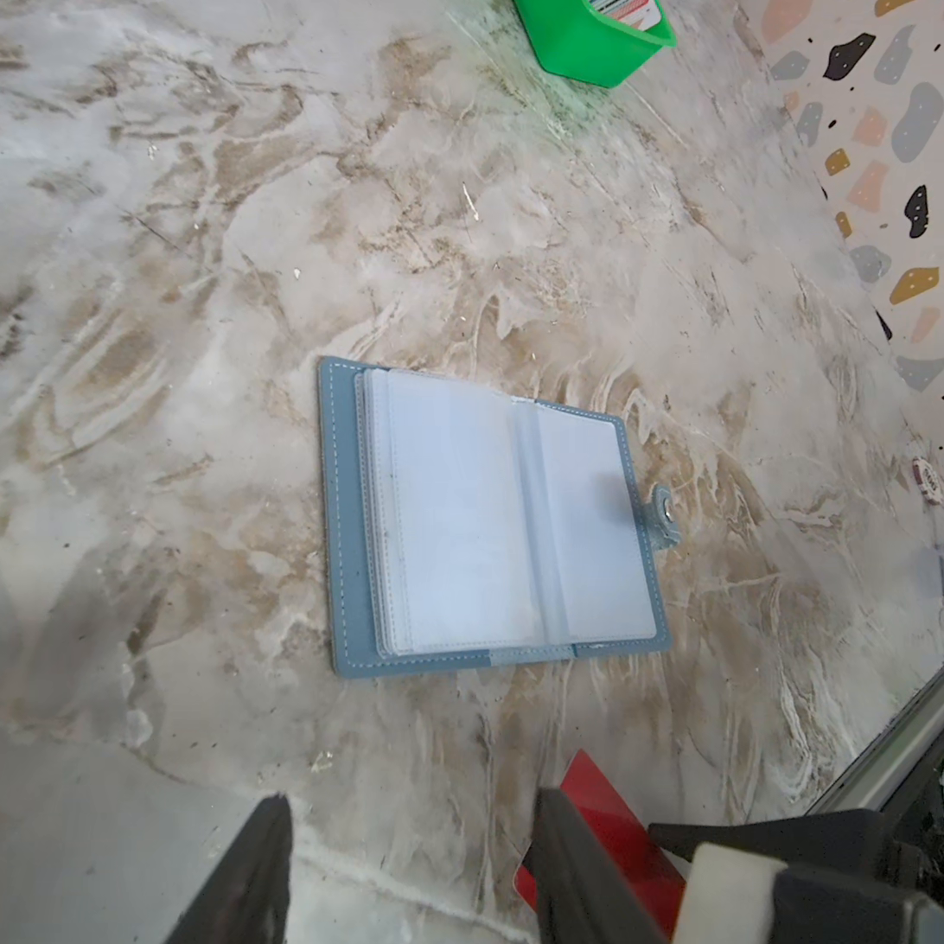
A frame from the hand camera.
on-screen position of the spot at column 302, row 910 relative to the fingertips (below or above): Below.
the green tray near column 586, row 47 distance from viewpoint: 336 mm.
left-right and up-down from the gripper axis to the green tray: 101 mm right, 152 mm up.
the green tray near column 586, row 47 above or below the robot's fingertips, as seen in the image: Above.
